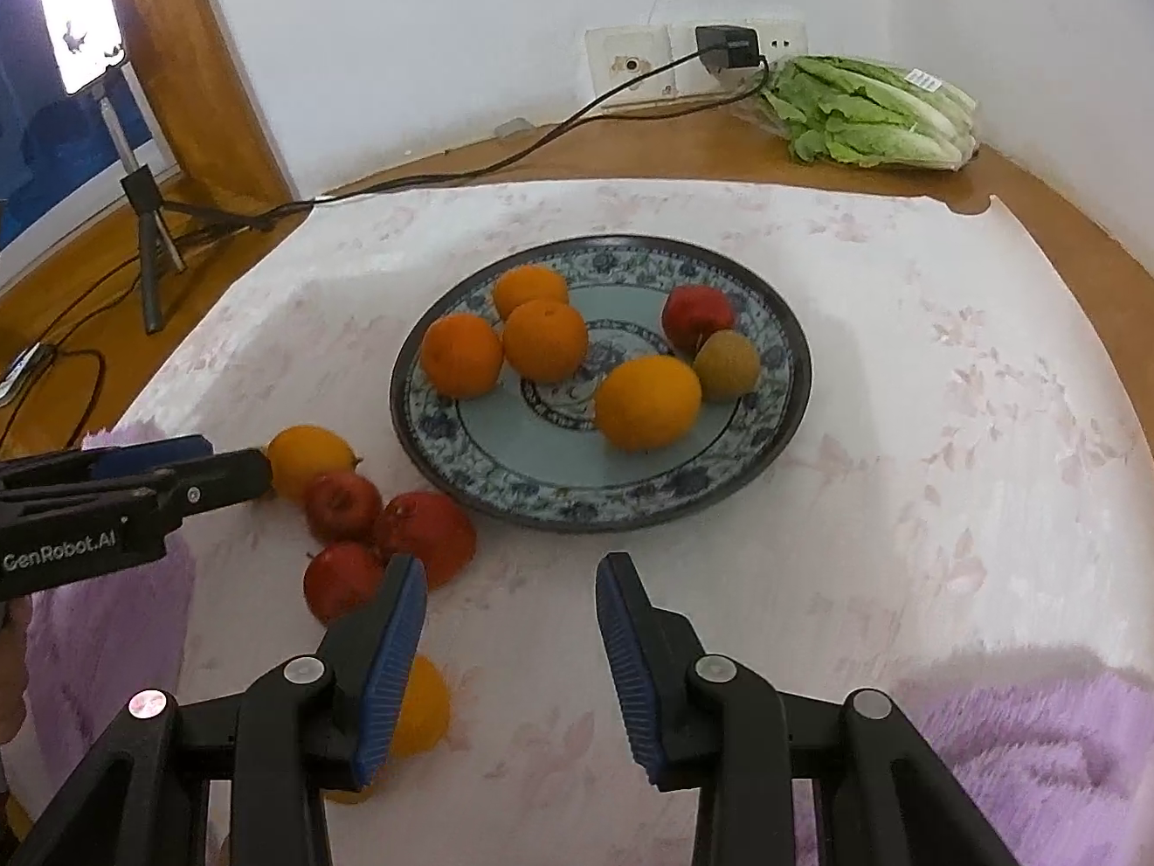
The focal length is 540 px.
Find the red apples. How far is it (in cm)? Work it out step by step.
Location: (424, 533)
Opposite edges: (385, 508), (469, 563)
Apparent span = sqrt((469 - 385)^2 + (563 - 508)^2) = 100 px
Actual span: about 3.2 cm
Depth = focal length * actual span / apparent span = 540 * 3.2 / 100 = 17.3 cm
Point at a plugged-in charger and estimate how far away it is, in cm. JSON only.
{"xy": [727, 49], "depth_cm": 38.0}
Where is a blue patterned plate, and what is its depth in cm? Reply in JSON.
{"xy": [600, 513], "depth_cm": 17.4}
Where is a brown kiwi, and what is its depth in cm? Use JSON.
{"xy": [727, 364], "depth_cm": 18.9}
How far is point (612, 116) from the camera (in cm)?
40.8
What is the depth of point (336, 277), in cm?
34.5
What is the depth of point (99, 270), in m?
0.472
